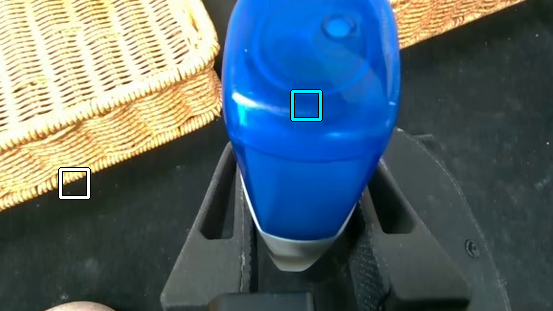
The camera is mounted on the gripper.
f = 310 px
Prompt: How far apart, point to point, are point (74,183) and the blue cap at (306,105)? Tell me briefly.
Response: My estimate is 21.1 cm.

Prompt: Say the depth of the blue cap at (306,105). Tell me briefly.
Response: Its depth is about 5.4 cm.

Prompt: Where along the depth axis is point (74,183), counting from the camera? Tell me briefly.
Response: Point (74,183) sits about 20.6 cm away.

